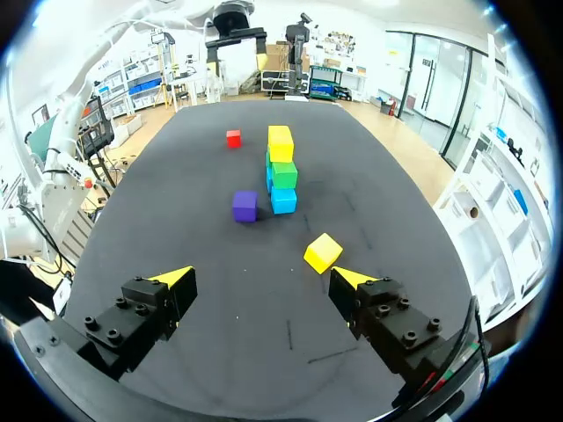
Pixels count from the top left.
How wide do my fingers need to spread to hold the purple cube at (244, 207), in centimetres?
3.1
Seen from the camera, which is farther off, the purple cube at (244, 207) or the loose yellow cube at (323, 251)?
purple cube
